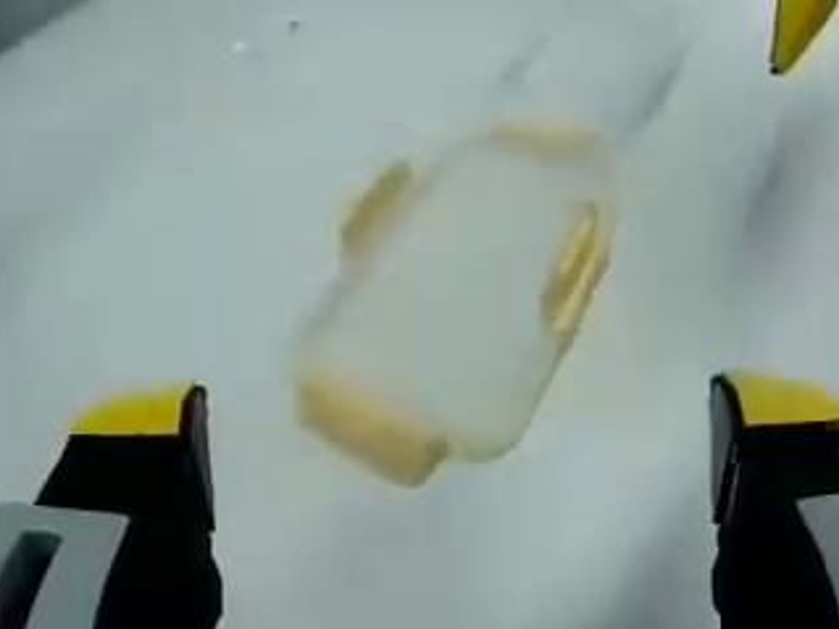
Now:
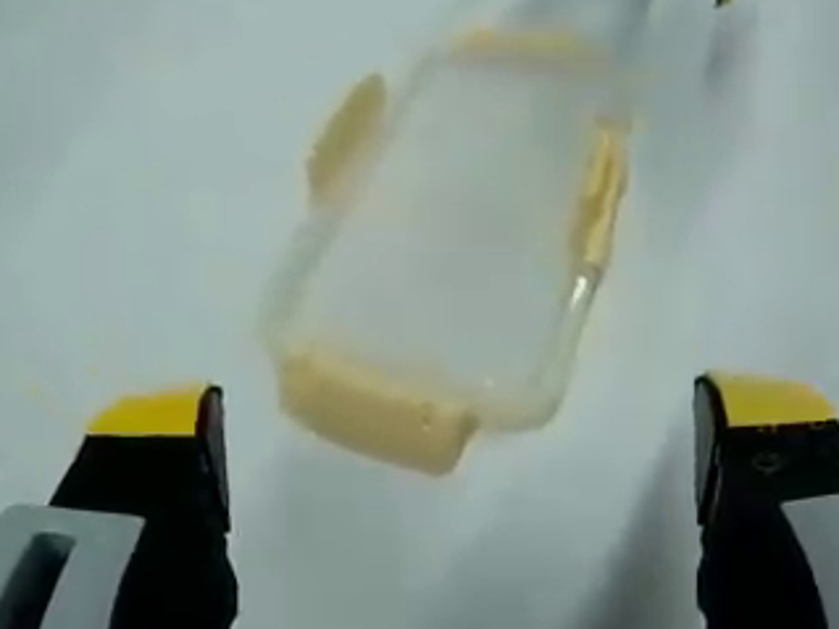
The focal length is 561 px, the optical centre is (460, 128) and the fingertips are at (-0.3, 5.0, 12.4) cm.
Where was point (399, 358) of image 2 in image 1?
[395, 393]
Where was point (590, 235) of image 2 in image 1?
[562, 306]
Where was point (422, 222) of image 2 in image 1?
[429, 285]
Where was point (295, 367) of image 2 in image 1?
[310, 394]
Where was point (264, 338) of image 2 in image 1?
[288, 369]
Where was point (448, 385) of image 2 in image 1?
[431, 418]
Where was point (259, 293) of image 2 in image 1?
[289, 332]
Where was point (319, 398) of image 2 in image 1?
[327, 420]
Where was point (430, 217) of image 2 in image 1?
[436, 281]
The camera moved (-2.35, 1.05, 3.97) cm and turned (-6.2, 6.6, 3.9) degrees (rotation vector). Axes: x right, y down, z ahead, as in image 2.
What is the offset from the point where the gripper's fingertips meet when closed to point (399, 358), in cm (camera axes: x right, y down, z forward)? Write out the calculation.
Same point in image 1: (395, 393)
Lens distortion: significant, but it mostly cancels in the depth
With the camera's turn undone = (395, 393) rotated by (6.2, -6.6, -3.9) degrees = (349, 332)
Disparity in x = 349 - 399 = -50 px
Pixels from centre = 349 - 460 = -111 px
Depth = (focal length × move right - pixels from centre × move ahead) / disparity = (561 × (-2.35) - (-111) × 3.97) / (-50) = (-1318.35 - (-440.67)) / (-50) = -877.68 / (-50) = 17.6 cm
Right of the camera ≈ -2.0 cm
Down from the camera ≈ 7.7 cm
Offset = (right, down, depth) - fingertips = (-2.0, 7.7, 17.6) - (-0.3, 5.0, 12.4) = (-1.7, 2.7, 5.2) cm
Between the fingers? no
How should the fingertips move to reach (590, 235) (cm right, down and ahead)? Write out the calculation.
Same point in image 1: (562, 306)
Lens distortion: small
With the camera's turn undone = (562, 306) rotated by (6.2, -6.6, -3.9) degrees = (504, 234)
Disparity in x = 504 - 590 = -86 px
Pixels from centre = 504 - 460 = 44 px
Depth = (focal length × move right - pixels from centre × move ahead) / disparity = (561 × (-2.35) - 44 × 3.97) / (-86) = (-1318.35 - 174.68) / (-86) = -1493.03 / (-86) = 17.4 cm
Right of the camera ≈ 4.2 cm
Down from the camera ≈ 3.4 cm
Offset = (right, down, depth) - fingertips = (4.2, 3.4, 17.4) - (-0.3, 5.0, 12.4) = (4.5, -1.6, 5.0) cm
Between the fingers? no
